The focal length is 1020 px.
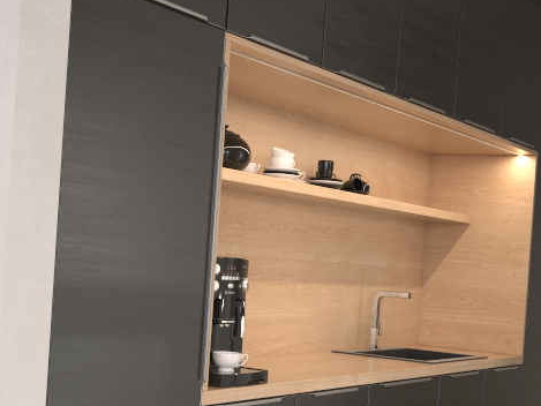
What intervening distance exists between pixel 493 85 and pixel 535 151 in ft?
2.12

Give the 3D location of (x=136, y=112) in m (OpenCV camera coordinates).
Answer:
(-0.35, -0.23, 2.72)

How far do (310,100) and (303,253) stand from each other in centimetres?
77

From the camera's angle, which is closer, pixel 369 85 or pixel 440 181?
pixel 369 85

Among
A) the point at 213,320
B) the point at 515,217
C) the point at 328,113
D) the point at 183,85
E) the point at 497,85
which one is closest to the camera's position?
the point at 183,85

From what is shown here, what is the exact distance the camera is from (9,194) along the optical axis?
2.38 meters

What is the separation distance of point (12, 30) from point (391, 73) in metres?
1.78

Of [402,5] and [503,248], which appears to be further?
[503,248]

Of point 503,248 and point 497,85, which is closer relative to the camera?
point 497,85

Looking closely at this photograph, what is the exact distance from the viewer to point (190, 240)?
9.56ft

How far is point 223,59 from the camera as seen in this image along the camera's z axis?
3018 millimetres

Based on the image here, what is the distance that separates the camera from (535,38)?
16.6 ft

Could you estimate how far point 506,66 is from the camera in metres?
4.78

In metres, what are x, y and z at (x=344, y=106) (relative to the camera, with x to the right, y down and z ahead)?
(0.29, -0.38, 4.10)

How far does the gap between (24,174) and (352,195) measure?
210cm

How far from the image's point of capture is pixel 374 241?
16.4ft

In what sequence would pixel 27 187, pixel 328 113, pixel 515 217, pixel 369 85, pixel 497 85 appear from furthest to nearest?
pixel 515 217, pixel 497 85, pixel 328 113, pixel 369 85, pixel 27 187

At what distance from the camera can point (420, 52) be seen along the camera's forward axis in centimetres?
404

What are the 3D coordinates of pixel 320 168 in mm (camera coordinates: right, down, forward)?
(209, -141, 4305)

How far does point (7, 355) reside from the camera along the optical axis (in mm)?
2379

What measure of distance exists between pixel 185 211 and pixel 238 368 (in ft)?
2.22

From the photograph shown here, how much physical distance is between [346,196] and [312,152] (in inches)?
13.3

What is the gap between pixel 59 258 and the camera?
98.8 inches
